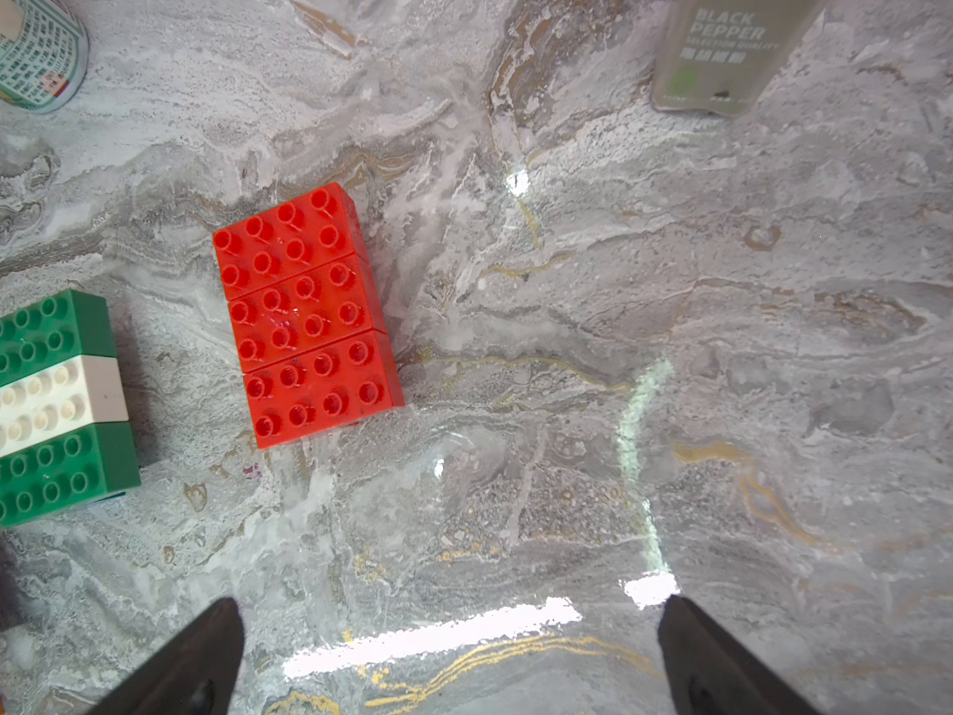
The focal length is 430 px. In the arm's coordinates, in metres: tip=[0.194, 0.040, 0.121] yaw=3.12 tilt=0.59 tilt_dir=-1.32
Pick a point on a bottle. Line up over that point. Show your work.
Bottle: pixel (12, 43)
Where the gripper would land: (492, 517)
Error right in the picture ≈ -0.252 m
Error up in the picture ≈ 0.229 m
Picture right, in the arm's axes = (cos(yaw), sin(yaw)) = (cos(3.12), sin(3.12)) = (-1.000, 0.022)
Picture up, in the arm's axes = (-sin(yaw), cos(yaw)) = (-0.022, -1.000)
Move = error right · picture right + error up · picture up = -0.252 · (-1.000, 0.022) + 0.229 · (-0.022, -1.000) = (0.247, -0.235) m
Goal = tip + move = (0.194, 0.040) + (0.247, -0.235) = (0.441, -0.195) m
Distance to move = √(0.247² + (-0.235)²) = 0.341 m
Lined up before moving (within 0.02 m)? 0.341 ≥ 0.02, so no
